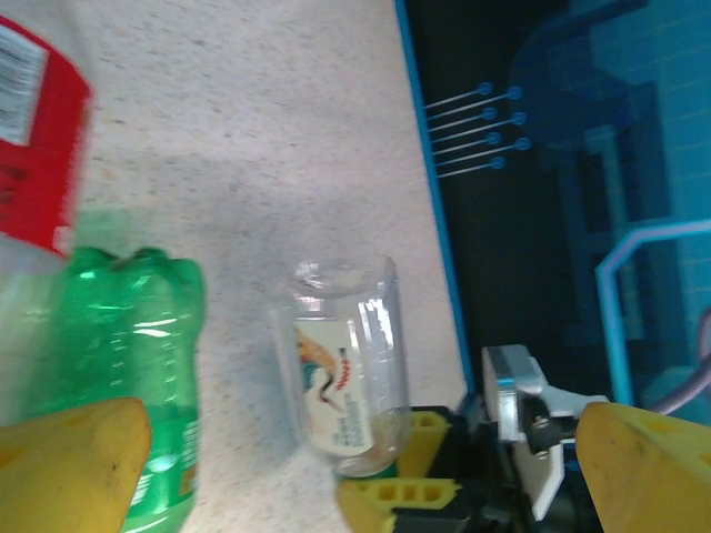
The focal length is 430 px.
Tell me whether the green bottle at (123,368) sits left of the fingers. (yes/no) Yes
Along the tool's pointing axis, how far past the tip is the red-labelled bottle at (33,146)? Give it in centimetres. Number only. 6.0
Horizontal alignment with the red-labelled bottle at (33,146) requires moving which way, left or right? left
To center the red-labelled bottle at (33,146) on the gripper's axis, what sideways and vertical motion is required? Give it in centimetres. left 9.8, then up 4.7
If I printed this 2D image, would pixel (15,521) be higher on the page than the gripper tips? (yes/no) No
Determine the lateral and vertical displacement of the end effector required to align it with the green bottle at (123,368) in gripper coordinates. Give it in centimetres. left 8.8, then down 3.3
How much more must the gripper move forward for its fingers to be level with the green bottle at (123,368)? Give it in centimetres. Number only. 5.6
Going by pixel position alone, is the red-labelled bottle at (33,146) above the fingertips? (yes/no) Yes
